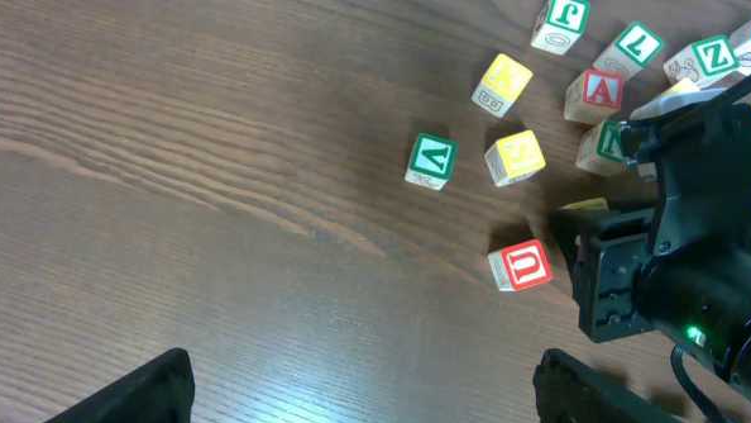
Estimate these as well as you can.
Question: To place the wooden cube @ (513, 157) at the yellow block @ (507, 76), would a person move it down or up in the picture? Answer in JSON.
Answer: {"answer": "up"}

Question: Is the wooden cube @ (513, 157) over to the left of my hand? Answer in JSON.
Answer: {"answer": false}

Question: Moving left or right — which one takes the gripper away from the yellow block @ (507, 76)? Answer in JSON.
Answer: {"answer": "left"}

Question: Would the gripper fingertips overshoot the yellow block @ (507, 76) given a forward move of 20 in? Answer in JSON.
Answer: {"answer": true}

